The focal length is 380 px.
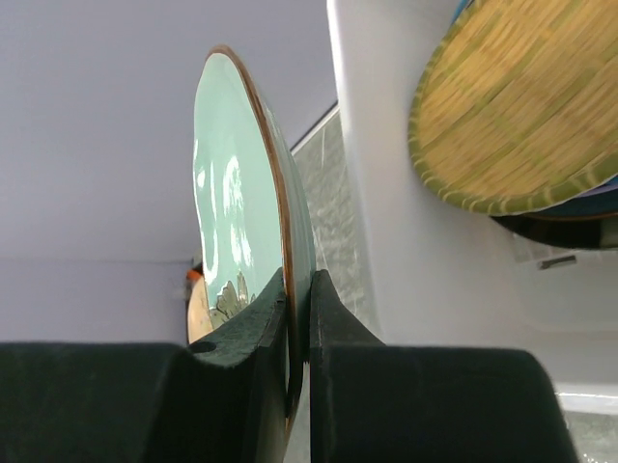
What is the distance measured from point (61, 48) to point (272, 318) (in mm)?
472

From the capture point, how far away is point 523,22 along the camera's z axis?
254 millimetres

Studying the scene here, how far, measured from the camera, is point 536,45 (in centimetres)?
24.3

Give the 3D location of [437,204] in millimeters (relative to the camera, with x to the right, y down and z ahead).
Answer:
(96, -20, 299)

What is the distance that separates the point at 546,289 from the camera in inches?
11.74

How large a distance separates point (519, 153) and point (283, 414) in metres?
0.215

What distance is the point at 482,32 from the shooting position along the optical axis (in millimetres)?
276

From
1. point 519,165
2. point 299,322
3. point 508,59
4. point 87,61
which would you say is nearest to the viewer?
point 299,322

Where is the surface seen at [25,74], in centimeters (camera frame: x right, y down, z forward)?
(-33.5, -17.8, 43.2)

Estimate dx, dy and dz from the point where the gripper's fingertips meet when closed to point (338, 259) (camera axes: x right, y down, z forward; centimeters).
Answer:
(3.7, 2.5, 39.4)

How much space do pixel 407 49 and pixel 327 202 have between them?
10.83 inches

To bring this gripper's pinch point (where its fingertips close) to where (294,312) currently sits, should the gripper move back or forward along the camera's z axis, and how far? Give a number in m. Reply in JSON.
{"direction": "back", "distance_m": 0.043}

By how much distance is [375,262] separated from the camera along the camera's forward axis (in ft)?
0.826

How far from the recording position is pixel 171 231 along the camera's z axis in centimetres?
90.7

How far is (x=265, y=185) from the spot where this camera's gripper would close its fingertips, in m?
0.058

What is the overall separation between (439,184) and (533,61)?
9.7 centimetres

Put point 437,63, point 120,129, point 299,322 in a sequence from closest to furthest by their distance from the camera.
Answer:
point 299,322, point 437,63, point 120,129

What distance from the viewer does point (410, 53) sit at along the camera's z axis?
1.114ft

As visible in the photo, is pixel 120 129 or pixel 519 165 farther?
pixel 120 129

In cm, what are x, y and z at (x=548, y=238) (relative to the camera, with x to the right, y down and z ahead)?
(15.5, 0.6, 25.0)

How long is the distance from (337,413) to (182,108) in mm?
572

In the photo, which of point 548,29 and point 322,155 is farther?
point 322,155

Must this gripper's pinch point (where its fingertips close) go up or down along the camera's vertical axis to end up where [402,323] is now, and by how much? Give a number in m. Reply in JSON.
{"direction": "down", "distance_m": 0.043}

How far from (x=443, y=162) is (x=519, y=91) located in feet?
0.213

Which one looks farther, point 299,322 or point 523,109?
point 523,109

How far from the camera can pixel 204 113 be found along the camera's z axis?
0.222 metres

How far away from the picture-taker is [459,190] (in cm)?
25.1
